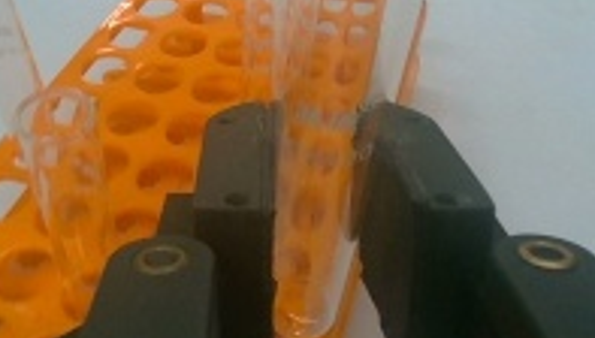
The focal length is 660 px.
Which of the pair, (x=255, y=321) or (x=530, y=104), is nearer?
(x=255, y=321)

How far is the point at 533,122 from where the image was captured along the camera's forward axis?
0.944ft

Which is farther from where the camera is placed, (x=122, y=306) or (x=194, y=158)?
(x=194, y=158)

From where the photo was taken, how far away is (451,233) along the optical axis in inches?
3.01

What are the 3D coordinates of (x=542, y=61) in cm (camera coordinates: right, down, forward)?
(11.6, -5.1, 31.8)

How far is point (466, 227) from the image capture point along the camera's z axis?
7.6 cm

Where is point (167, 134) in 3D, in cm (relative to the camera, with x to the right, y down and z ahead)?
(-4.3, -1.1, 21.6)

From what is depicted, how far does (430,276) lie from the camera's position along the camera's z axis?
78 millimetres

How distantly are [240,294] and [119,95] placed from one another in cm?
16.4

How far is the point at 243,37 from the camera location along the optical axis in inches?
9.63

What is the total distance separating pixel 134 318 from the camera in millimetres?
64

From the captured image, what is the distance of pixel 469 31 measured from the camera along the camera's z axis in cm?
33.6

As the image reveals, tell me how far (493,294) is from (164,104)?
16.9 centimetres

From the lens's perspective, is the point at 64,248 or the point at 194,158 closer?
the point at 64,248

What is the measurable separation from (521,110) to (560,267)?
235mm

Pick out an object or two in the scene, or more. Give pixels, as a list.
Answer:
- clear glass test tube [339, 61]

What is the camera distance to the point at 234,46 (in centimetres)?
25.3
